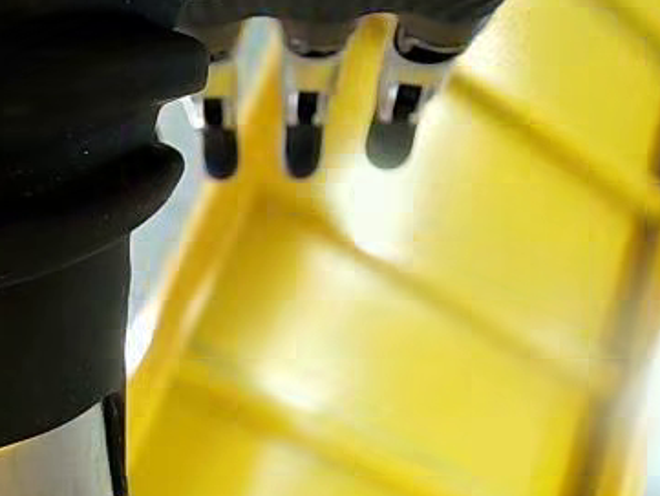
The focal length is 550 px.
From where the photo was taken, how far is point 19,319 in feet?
0.193

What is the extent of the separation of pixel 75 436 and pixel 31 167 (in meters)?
0.041

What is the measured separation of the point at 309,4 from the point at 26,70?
79mm

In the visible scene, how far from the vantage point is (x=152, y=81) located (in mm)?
58

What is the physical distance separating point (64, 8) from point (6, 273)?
26 mm

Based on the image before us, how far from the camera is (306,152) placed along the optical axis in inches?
7.81

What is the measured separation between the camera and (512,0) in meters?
0.289

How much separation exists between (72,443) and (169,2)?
0.191 feet

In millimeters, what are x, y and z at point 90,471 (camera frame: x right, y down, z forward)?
(-34, 32, 75)

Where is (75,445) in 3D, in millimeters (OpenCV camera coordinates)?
(-35, 27, 72)

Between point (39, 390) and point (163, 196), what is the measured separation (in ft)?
0.096

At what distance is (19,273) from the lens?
0.166 ft

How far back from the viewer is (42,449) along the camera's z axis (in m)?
0.068

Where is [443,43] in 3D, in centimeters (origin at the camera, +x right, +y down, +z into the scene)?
(2.6, -4.8, 13.5)

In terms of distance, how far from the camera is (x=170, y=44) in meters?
0.060

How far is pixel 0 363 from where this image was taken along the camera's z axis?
0.196 feet

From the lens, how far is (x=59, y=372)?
6.6 cm
